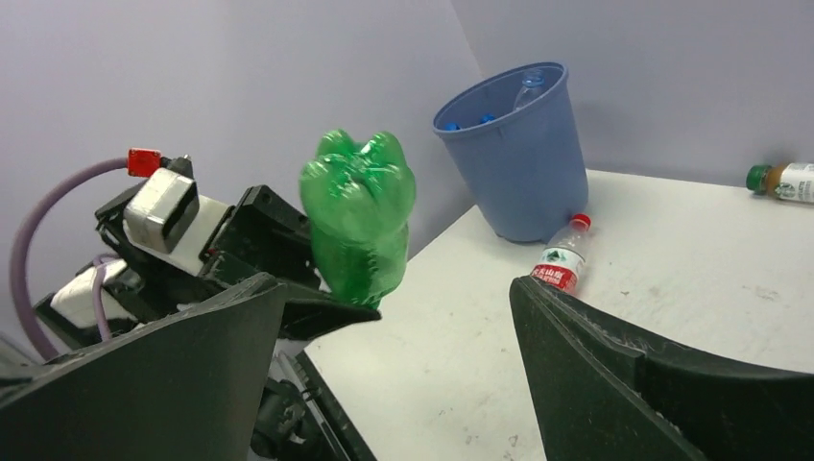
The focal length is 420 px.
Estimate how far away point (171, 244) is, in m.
0.262
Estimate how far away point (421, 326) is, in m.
0.759
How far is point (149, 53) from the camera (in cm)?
65.9
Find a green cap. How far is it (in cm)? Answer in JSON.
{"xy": [758, 170], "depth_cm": 62.2}
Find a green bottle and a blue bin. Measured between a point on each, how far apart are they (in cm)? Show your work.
Green bottle: pixel (357, 180), depth ≈ 22.0 cm
Blue bin: pixel (515, 154), depth ≈ 66.0 cm
Difference in the image plane ≈ 22.2 cm
Depth difference = 66.0 - 22.0 = 44.0 cm
Straight-line distance = √(difference in the image plane² + depth difference²) = √(22.2² + 44.0²) = 49.3 cm
